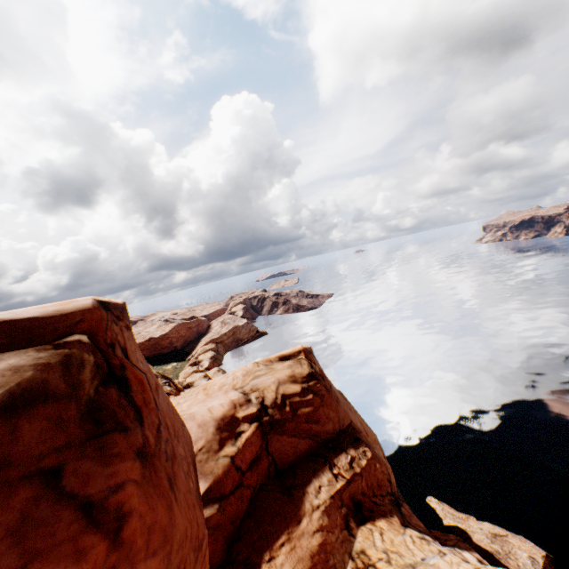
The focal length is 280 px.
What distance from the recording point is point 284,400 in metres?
19.0

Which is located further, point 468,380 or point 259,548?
point 468,380

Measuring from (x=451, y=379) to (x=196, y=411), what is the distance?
46916mm

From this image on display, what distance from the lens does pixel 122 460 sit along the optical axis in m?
4.29

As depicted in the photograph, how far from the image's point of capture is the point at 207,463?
46.3 ft

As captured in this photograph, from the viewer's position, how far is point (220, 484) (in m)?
13.5

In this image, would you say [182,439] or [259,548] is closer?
[182,439]

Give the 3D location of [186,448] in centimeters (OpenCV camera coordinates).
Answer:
(-323, 540, 937)

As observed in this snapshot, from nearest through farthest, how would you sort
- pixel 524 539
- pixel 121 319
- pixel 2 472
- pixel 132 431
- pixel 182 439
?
pixel 2 472 < pixel 132 431 < pixel 121 319 < pixel 182 439 < pixel 524 539

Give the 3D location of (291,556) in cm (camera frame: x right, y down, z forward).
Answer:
(29, 1172, 1227)

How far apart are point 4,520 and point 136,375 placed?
2.99 m

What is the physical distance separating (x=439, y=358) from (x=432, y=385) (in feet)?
32.9

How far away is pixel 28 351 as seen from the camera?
500cm

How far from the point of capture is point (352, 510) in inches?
587

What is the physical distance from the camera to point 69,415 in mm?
4477

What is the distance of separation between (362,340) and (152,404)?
239 feet

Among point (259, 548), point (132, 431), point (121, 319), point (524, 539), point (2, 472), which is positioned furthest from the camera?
point (524, 539)

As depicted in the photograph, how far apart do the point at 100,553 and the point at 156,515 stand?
1.02 meters

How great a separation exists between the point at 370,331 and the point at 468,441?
4511 centimetres

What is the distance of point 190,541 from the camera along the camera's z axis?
17.9ft

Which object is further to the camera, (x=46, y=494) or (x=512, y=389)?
(x=512, y=389)

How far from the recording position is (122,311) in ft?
27.8

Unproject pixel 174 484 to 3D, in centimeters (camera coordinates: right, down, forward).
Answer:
(-215, 392, 558)
